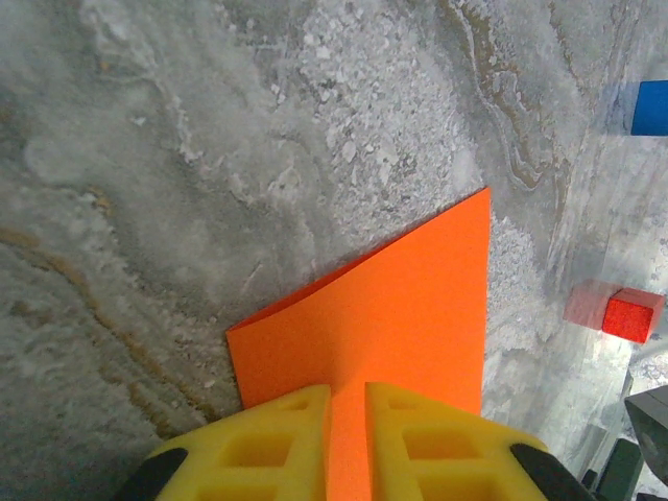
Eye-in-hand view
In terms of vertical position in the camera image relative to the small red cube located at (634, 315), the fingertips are further down.
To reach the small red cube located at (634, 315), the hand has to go right.
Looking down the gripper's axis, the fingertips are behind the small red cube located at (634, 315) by 19.7 cm.
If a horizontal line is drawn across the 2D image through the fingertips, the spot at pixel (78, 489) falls below it.
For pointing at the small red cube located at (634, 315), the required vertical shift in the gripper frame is down.
